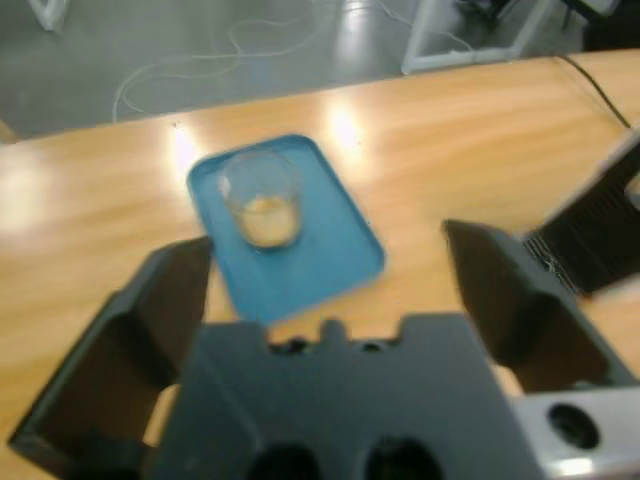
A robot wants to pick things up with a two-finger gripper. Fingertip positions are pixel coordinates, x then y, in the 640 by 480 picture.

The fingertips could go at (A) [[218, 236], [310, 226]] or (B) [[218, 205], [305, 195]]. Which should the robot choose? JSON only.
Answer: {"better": "B", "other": "slips"}

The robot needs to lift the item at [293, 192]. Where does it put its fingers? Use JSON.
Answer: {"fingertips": [[218, 198], [305, 195]]}

